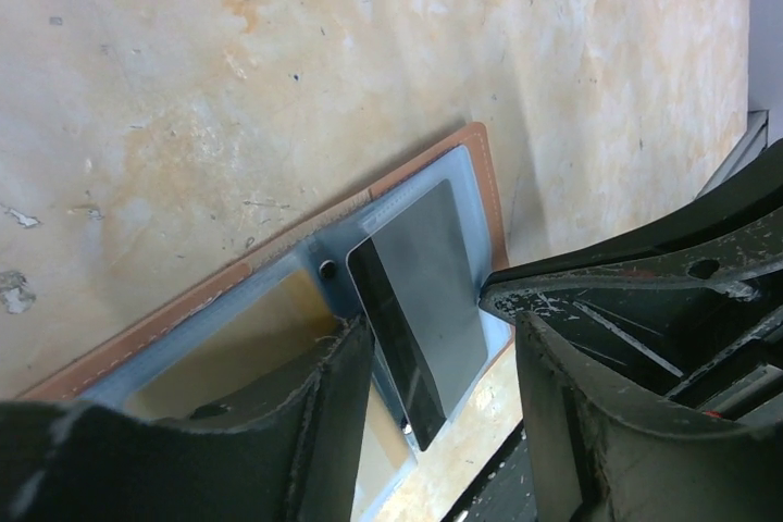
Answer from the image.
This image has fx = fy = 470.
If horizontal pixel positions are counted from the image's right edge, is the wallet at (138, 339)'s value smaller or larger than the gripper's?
Larger.
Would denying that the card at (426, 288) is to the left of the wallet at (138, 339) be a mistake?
No.
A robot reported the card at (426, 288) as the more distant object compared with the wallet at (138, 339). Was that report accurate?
Yes.
